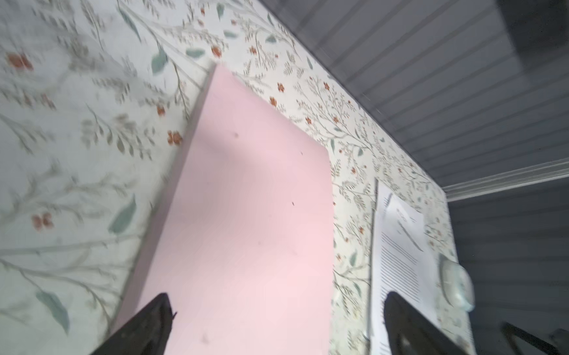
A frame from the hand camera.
> How much distance separates the camera from pixel column 176, row 137 in cm? Answer in a sentence.
The depth is 24.5 centimetres.
> the depth at pixel column 505, row 220 in cm? Tell me briefly.
Roughly 69.7 centimetres.
> Quick one: depth of pixel column 58, row 23 in cm? Answer in a sentence.
It's about 20.2 centimetres away.
